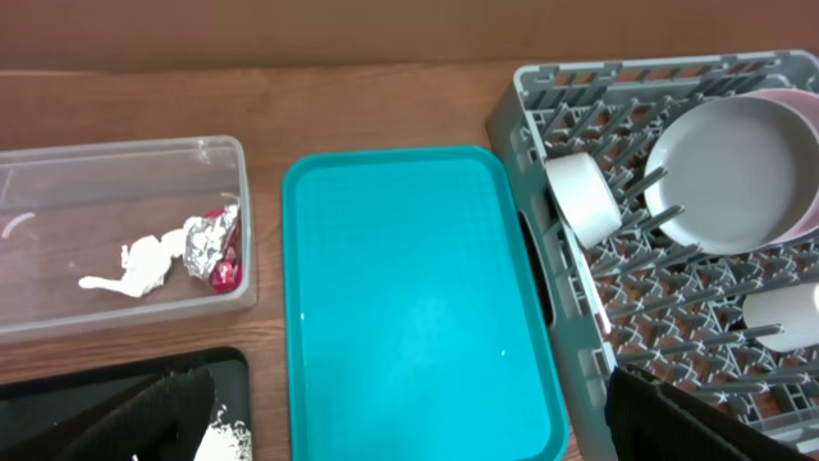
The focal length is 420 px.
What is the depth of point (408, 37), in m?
0.61
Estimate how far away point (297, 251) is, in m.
0.51
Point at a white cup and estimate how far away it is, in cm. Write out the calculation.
Position in the image: (586, 204)
Edges: (563, 156), (604, 239)
Span in the image = sqrt((604 - 563)**2 + (239 - 156)**2) = 93 px
True span ~ 10.5 cm
Distance = focal length * true span / span in the image = 420 * 10.5 / 93 = 47.4 cm
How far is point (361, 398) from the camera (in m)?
0.46
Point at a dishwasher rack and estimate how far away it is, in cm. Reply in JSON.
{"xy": [595, 108], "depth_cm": 54.8}
